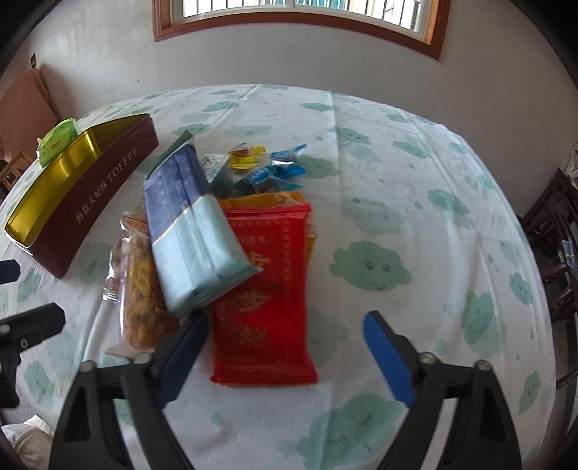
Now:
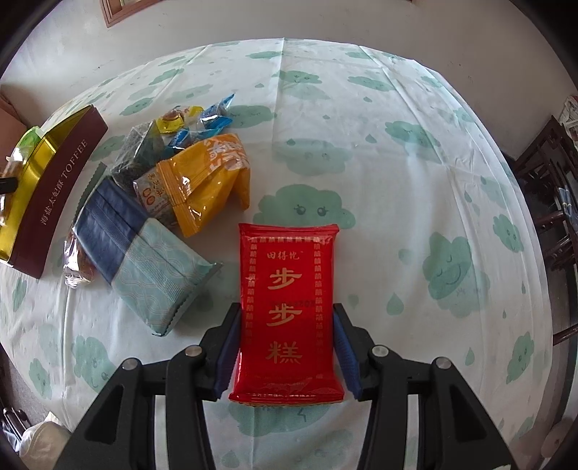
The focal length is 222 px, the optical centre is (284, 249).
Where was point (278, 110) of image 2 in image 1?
[341, 167]
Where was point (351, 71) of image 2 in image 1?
[394, 135]
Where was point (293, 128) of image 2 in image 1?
[356, 187]
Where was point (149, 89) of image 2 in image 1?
[203, 116]
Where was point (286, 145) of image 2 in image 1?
[352, 202]
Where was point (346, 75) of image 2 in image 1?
[390, 138]
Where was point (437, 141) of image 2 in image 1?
[466, 208]
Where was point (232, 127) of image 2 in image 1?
[303, 176]
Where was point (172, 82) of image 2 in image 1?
[228, 115]
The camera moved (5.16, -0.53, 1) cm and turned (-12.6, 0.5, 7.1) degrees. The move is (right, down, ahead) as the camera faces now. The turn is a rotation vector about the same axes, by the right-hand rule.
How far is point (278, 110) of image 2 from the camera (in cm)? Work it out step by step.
In image 1: (341, 167)
Lens distortion: too large to triangulate
Depth ≈ 19.5 cm
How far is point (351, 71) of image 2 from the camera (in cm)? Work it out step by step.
In image 1: (394, 135)
Lens distortion: too large to triangulate
Depth ≈ 24.7 cm
